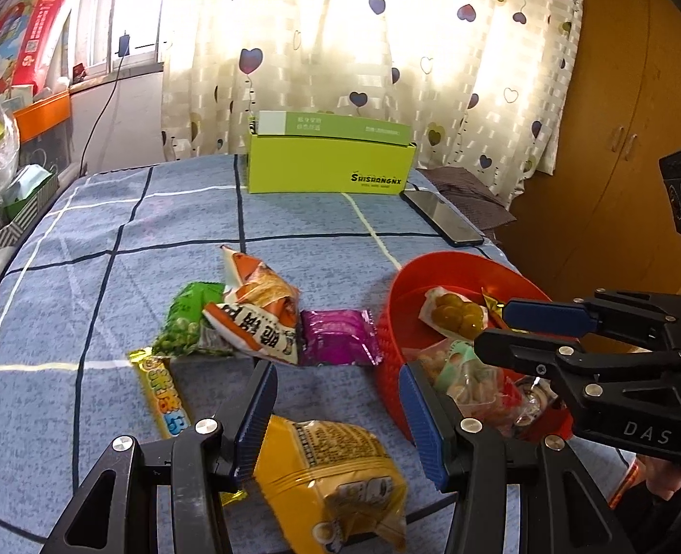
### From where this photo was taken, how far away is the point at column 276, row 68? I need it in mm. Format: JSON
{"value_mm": 526}

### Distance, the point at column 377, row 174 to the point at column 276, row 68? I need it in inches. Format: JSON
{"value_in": 14.1}

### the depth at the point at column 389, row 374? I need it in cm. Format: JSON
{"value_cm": 19.8}

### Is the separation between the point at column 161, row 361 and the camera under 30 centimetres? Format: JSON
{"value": true}

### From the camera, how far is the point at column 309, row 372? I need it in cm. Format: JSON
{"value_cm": 22.2}

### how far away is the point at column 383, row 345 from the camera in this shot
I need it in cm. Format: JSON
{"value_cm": 21.2}

